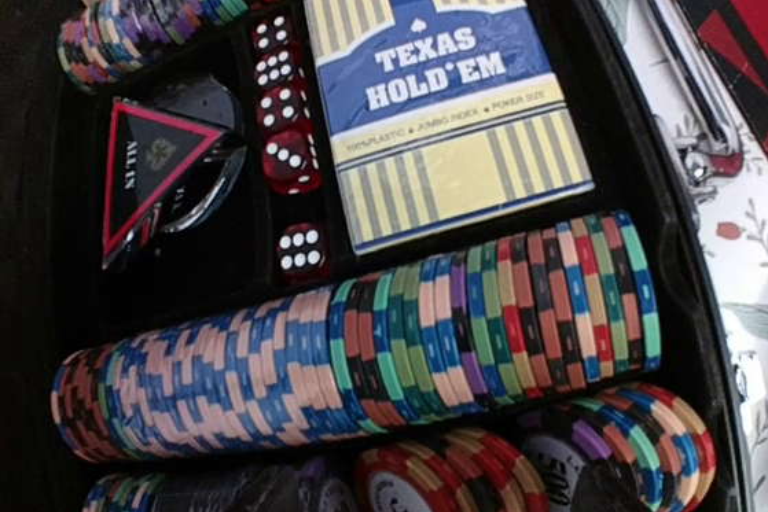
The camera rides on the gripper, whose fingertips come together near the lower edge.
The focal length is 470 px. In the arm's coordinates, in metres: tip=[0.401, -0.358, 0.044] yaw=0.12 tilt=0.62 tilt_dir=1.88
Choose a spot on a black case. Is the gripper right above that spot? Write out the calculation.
Black case: pixel (62, 306)
Going straight down, the gripper lands at: (441, 484)
Offset right in the picture ~ -0.129 m
Offset up in the picture ~ 0.039 m
Picture right, in the arm's axes = (cos(yaw), sin(yaw)) = (cos(0.12), sin(0.12)) = (0.993, 0.120)
Picture up, in the arm's axes = (-sin(yaw), cos(yaw)) = (-0.120, 0.993)
Move = offset right * picture right + offset up * picture up = -0.129 * (0.993, 0.120) + 0.039 * (-0.120, 0.993) = (-0.133, 0.023) m
New position = tip + move = (0.401, -0.358) + (-0.133, 0.023) = (0.268, -0.335) m
Distance to move = sqrt((-0.133)**2 + 0.023**2) = 0.135 m
Lined up (within 0.02 m)? 0.135 >= 0.02, so no
